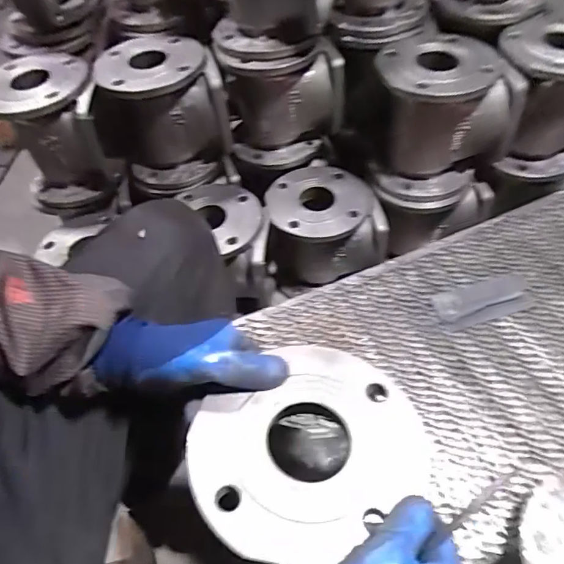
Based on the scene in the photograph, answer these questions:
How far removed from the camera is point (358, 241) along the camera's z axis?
835 millimetres

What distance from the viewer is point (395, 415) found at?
39.2cm

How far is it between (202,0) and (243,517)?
84.3 centimetres

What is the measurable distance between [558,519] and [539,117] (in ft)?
1.846

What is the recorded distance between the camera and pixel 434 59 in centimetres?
70.1

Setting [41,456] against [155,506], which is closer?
[41,456]

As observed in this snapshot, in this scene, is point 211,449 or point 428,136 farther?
point 428,136

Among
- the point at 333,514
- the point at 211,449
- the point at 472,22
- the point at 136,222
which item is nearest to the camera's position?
the point at 333,514

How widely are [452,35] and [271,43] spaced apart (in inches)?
10.66

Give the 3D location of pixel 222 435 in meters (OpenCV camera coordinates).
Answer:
(-0.046, 0.119, 0.372)

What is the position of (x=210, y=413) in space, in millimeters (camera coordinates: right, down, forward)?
(-57, 105, 386)

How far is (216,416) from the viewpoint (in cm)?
38.4

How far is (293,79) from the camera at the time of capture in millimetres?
752

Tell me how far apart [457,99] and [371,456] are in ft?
1.713

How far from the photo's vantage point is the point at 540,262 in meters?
0.704

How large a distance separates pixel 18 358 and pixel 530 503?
1.596 ft

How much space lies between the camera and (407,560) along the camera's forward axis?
27.7cm

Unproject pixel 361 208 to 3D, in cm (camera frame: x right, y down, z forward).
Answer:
(13.2, -12.2, 79.9)

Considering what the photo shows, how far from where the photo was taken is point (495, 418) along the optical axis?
1.911ft

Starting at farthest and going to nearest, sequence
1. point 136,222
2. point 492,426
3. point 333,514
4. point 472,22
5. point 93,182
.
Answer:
point 93,182 > point 472,22 > point 492,426 > point 136,222 > point 333,514

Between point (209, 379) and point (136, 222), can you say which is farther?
point (136, 222)

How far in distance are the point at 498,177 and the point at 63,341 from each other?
741 mm

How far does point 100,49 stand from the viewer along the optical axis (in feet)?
2.520
